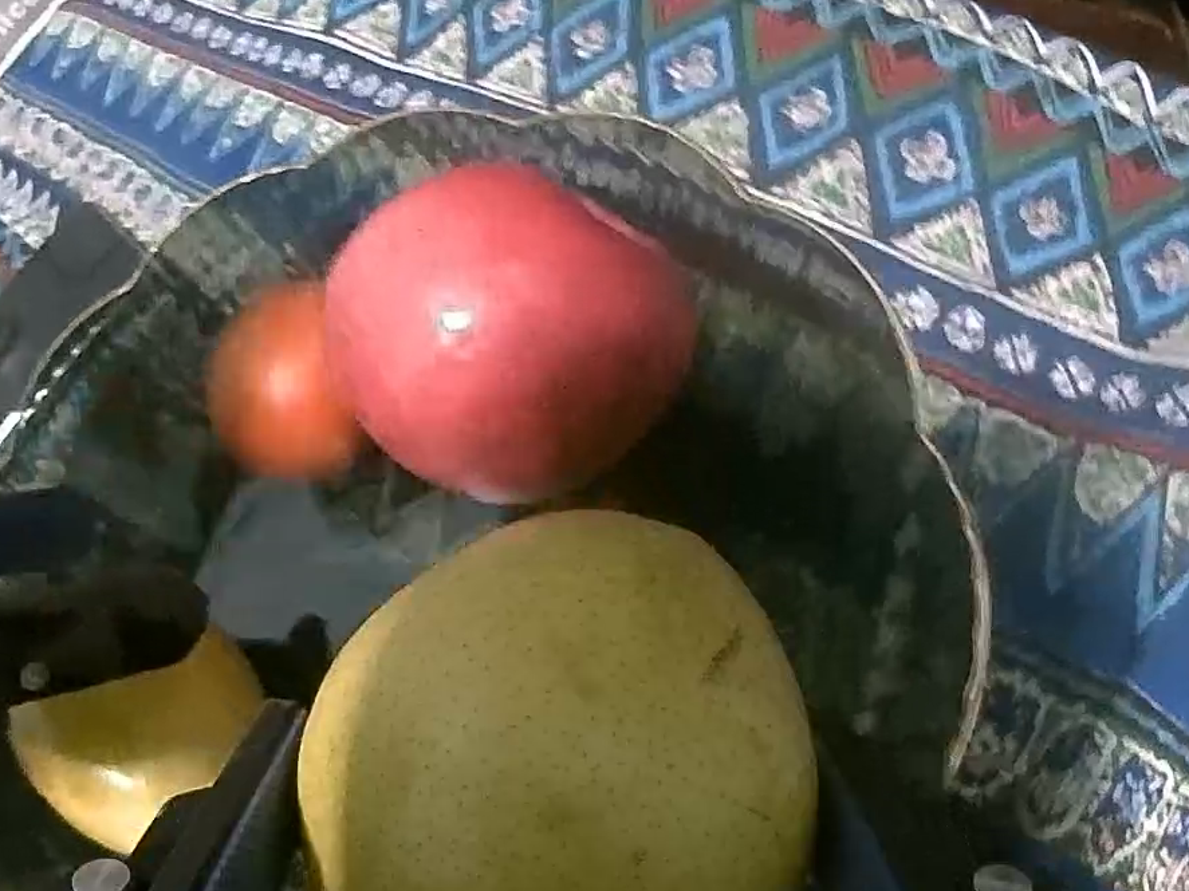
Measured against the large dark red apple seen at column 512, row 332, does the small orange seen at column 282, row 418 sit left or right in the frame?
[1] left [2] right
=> 1
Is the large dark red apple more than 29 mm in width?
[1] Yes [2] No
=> 1
